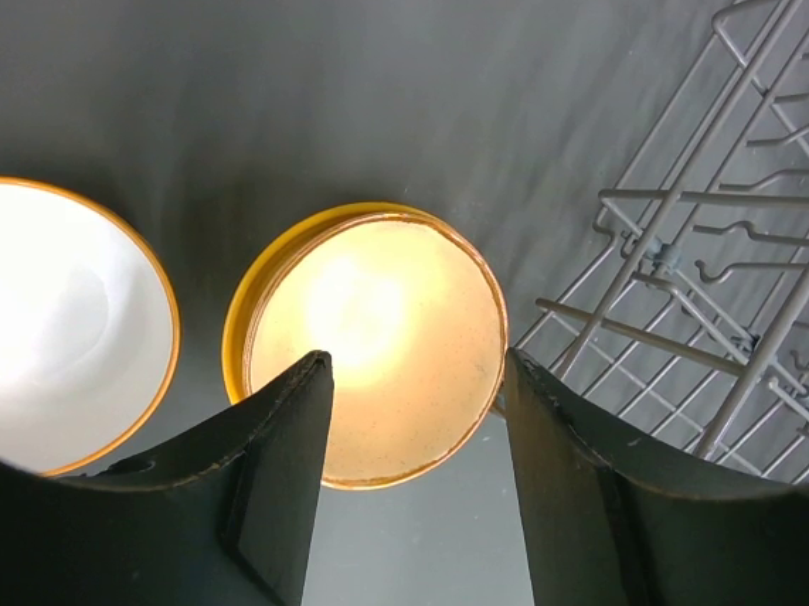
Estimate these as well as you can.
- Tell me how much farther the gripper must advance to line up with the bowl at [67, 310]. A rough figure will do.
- 6 centimeters or so.
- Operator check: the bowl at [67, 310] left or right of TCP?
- It's left for the bowl at [67, 310].
